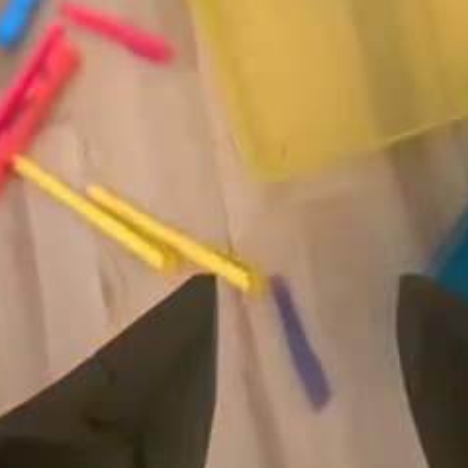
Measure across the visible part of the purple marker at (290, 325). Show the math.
Physical size ≈ 9.0 cm
Opposite edges: (271, 277), (323, 405)
Size in pixels = √((323 - 271)² + (405 - 277)²) = 138 px
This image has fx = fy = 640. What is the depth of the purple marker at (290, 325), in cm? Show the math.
Depth = focal length × physical size / size in pixels = 640 × 9.0 / 138 = 41.7 cm
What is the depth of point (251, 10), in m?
0.438
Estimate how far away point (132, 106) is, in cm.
43.8
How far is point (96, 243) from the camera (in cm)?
43.0
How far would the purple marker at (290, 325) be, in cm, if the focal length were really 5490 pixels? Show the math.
Depth = focal length × physical size / size in pixels = 5490 × 9.0 / 138 = 358.0 cm
